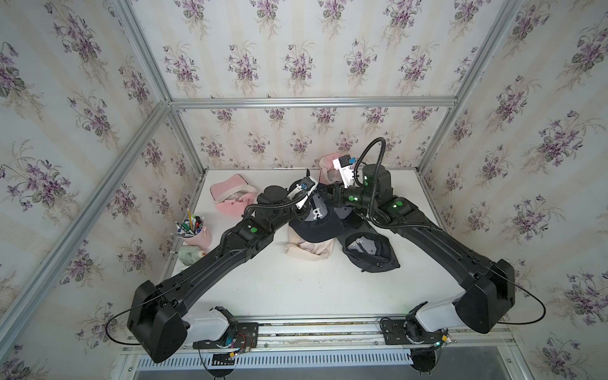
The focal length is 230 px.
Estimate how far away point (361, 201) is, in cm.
63.7
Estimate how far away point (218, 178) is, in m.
1.209
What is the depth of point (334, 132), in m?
1.129
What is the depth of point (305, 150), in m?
1.208
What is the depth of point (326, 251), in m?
0.908
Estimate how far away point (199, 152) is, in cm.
119.2
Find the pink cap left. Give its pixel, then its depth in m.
(232, 196), 1.115 m
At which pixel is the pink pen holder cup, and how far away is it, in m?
(192, 231), 0.905 m
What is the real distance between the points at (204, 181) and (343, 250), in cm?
78.0
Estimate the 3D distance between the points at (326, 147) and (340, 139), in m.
0.080
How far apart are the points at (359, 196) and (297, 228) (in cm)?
28.6
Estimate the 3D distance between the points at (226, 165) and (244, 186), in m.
0.237
